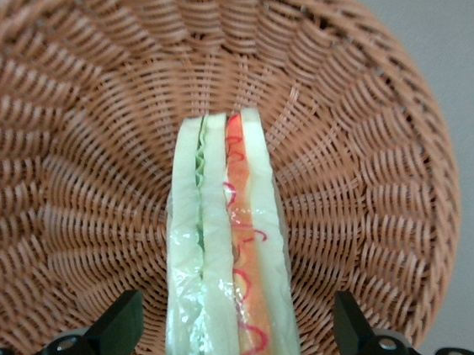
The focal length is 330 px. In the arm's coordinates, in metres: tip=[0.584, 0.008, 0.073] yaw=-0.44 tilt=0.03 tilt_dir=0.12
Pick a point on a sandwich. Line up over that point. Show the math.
Sandwich: at (229, 263)
Spot straight below the gripper: (240, 296)
Error right in the picture ≈ -0.003 m
Error up in the picture ≈ 0.027 m
Picture right, in the arm's axes = (cos(yaw), sin(yaw)) = (cos(-0.44), sin(-0.44)) = (0.905, -0.426)
Picture up, in the arm's axes = (-sin(yaw), cos(yaw)) = (0.426, 0.905)
Move = error right · picture right + error up · picture up = -0.003 · (0.905, -0.426) + 0.027 · (0.426, 0.905) = (0.009, 0.026) m
Target = tip + move = (0.584, 0.008) + (0.009, 0.026) = (0.593, 0.034) m
Length of the move = √(0.009² + 0.026²) = 0.028 m
Lined up before moving (within 0.02 m)? 0.028 ≥ 0.02, so no
